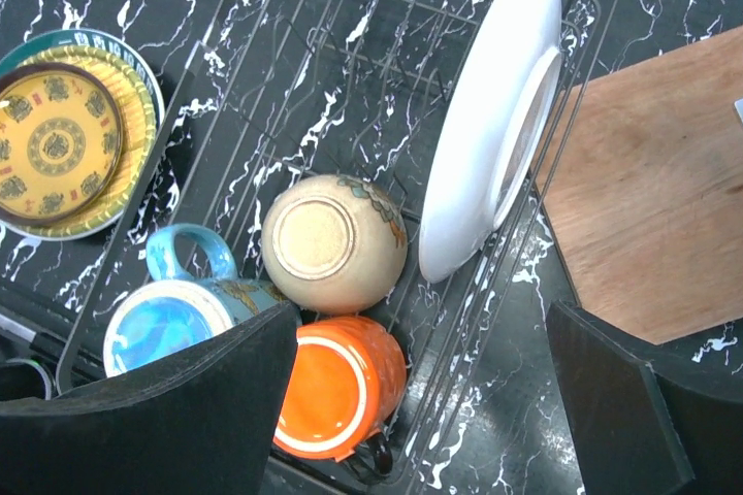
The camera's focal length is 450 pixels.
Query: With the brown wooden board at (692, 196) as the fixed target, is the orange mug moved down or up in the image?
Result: up
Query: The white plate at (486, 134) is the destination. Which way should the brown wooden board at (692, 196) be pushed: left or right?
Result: left
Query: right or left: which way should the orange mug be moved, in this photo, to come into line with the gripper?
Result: right
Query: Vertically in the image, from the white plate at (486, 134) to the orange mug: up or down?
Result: down
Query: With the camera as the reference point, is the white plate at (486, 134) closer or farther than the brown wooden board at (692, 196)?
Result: closer
